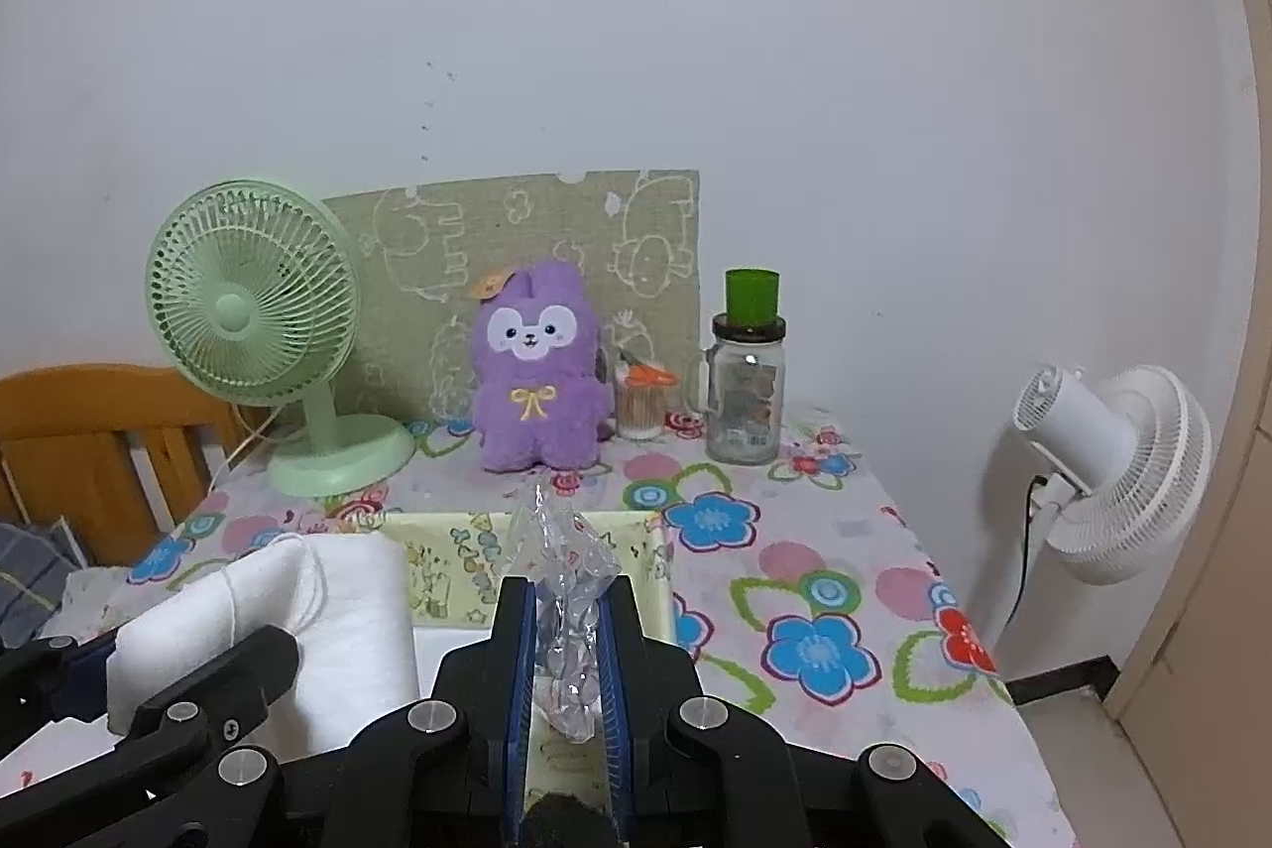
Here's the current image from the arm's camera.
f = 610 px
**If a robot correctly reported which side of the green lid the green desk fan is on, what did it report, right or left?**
left

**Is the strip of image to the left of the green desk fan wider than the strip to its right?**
no

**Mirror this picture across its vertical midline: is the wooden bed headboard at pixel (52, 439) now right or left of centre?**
right

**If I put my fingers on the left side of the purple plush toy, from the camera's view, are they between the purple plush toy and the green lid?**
no

